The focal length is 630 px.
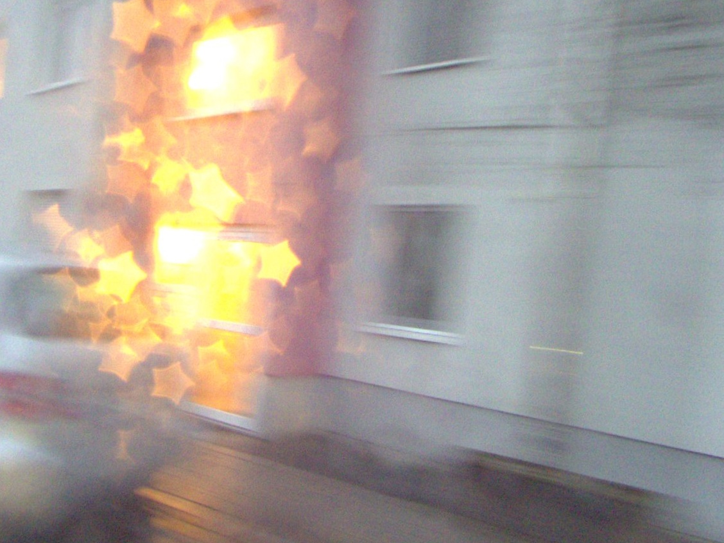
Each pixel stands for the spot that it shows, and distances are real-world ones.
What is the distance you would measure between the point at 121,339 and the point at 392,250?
4287 millimetres

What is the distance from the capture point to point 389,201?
7040 millimetres

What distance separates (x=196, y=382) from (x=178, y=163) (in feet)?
14.8

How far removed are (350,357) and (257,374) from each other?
109 centimetres

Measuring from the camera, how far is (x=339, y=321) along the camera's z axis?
7.26m

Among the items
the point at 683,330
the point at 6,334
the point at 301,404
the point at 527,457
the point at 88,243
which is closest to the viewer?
the point at 6,334

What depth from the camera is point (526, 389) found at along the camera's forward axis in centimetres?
602

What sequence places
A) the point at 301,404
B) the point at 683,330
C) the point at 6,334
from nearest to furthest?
1. the point at 6,334
2. the point at 683,330
3. the point at 301,404

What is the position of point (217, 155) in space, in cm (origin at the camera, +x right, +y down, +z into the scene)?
(-168, -130, 732)

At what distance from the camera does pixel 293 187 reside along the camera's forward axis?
6.66m

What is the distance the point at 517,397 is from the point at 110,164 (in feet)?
17.7

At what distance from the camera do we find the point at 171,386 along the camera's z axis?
3649 millimetres

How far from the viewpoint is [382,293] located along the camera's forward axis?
7.14 m

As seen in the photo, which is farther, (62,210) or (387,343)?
(62,210)

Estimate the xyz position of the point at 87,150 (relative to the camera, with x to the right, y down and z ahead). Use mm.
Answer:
(-3570, -1524, 7967)

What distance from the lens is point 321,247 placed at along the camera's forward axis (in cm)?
696

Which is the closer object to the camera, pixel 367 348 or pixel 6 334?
pixel 6 334

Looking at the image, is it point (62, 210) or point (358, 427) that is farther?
point (62, 210)

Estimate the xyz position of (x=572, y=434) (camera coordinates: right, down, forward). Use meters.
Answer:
(1.83, 1.39, 5.79)

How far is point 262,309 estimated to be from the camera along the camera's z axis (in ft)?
22.3

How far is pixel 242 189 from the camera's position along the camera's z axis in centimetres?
708

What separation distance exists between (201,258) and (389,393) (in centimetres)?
272

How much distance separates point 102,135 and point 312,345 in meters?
3.66
